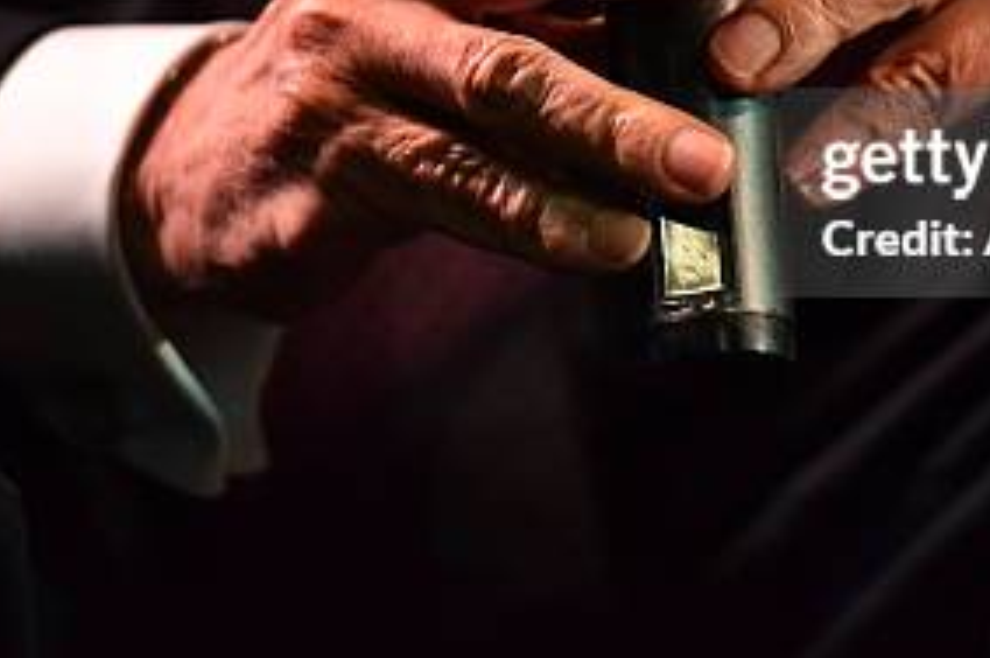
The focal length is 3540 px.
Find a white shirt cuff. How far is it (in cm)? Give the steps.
Location: (82, 264)
Edge pixels: (26, 50), (176, 488)
Apparent span = sqrt((176 - 26)^2 + (488 - 50)^2) = 463 px
True span: about 11.3 cm
Distance from the camera = focal length * true span / apparent span = 3540 * 11.3 / 463 = 86.4 cm
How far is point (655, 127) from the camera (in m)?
0.71
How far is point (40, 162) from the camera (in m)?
0.86
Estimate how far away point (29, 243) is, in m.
0.86
